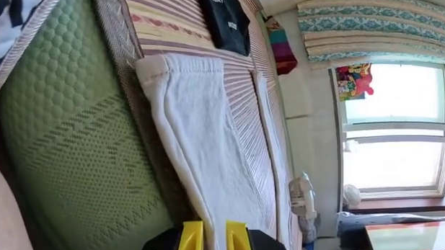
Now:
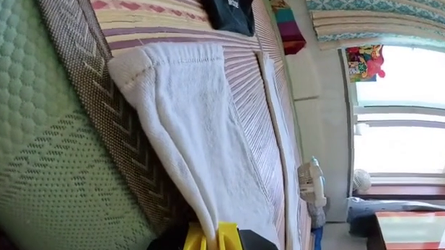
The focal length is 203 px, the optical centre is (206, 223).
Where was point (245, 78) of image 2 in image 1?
[241, 93]
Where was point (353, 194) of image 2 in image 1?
[343, 209]
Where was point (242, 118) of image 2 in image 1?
[238, 126]
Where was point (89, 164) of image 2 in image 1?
[121, 138]
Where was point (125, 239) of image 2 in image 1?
[141, 209]
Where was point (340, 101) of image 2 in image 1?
[330, 119]
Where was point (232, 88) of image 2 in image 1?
[230, 99]
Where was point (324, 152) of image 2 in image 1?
[314, 169]
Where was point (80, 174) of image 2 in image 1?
[113, 145]
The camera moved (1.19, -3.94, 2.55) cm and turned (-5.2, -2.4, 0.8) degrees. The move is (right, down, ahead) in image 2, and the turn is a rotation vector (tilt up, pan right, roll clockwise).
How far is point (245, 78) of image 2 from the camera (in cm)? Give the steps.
Same point in image 1: (241, 93)
Lens distortion: too large to triangulate
Estimated depth: about 33.6 cm
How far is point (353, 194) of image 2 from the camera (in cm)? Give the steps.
Same point in image 1: (343, 209)
Lens distortion: too large to triangulate
Estimated depth: about 196.9 cm
